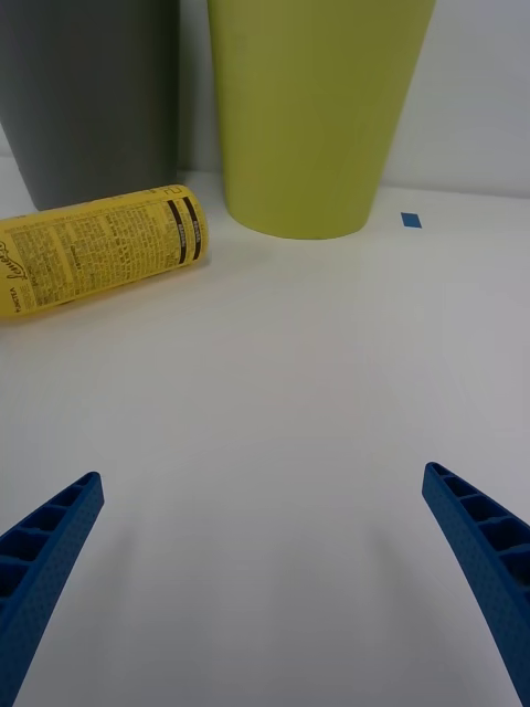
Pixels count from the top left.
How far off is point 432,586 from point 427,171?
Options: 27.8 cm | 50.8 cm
50.8 cm
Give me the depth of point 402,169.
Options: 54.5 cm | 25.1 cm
54.5 cm
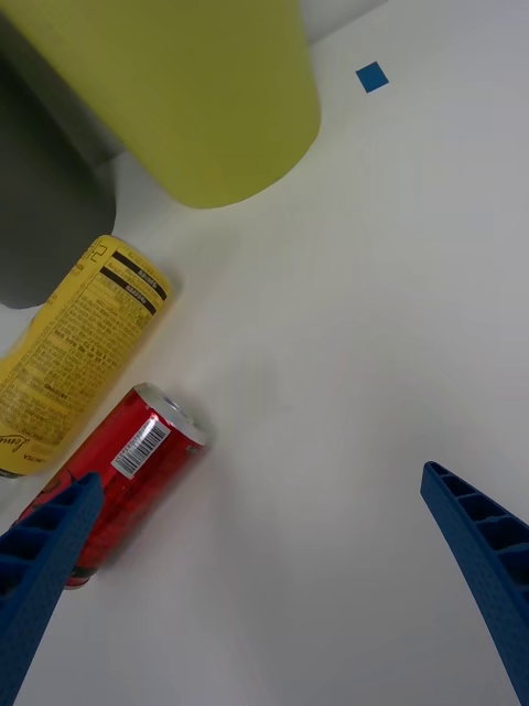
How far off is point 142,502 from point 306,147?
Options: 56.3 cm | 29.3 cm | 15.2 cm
29.3 cm
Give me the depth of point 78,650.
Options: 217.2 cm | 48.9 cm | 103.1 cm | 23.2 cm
23.2 cm
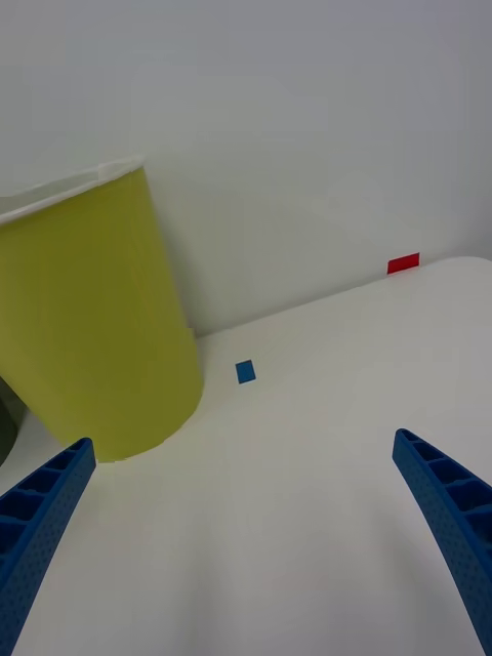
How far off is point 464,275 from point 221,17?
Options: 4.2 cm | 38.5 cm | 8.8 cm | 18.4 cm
38.5 cm
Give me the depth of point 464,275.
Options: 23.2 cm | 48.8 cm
48.8 cm
